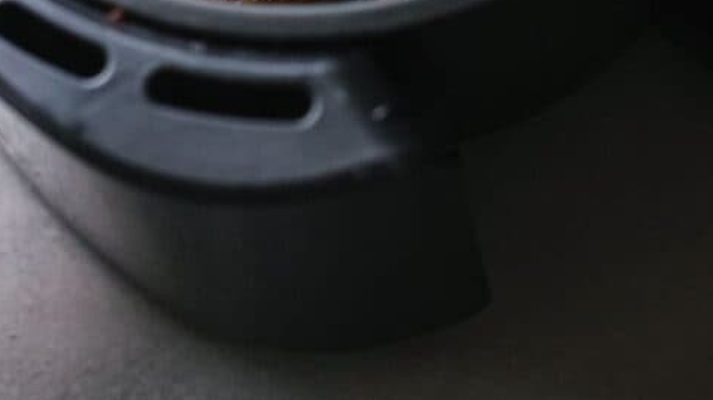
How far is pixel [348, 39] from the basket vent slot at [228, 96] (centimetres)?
3.1 cm
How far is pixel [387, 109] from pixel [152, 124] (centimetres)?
5.0 cm
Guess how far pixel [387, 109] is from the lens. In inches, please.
21.0 in
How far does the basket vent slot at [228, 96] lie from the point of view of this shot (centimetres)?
55.6 cm
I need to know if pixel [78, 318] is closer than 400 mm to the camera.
No
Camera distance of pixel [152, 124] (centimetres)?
53.4 cm
